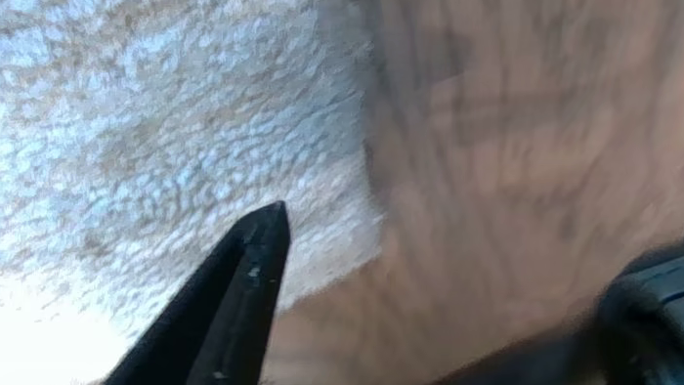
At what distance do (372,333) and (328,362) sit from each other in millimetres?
32

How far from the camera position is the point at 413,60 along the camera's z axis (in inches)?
7.73

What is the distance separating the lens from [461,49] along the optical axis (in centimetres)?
19.8

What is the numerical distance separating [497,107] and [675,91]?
0.264ft

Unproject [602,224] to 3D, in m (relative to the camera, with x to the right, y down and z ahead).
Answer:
(0.137, 0.016, 0.319)

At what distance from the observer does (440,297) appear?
33.5cm

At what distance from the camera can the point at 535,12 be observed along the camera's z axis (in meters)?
0.193

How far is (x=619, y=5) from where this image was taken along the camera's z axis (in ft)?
0.649

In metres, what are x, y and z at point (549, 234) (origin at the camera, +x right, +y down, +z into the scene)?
(0.106, 0.021, 0.312)

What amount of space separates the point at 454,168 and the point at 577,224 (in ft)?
0.332

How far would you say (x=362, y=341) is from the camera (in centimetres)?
35.0

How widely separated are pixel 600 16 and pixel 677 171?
13.7 cm

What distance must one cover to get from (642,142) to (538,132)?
2.39 inches

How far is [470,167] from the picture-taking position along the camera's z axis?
25.1cm

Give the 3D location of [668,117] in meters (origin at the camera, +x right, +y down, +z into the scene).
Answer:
(0.139, -0.033, 0.258)

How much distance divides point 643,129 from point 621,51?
0.191ft

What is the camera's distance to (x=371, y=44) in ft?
0.608

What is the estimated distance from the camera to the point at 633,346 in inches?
12.91
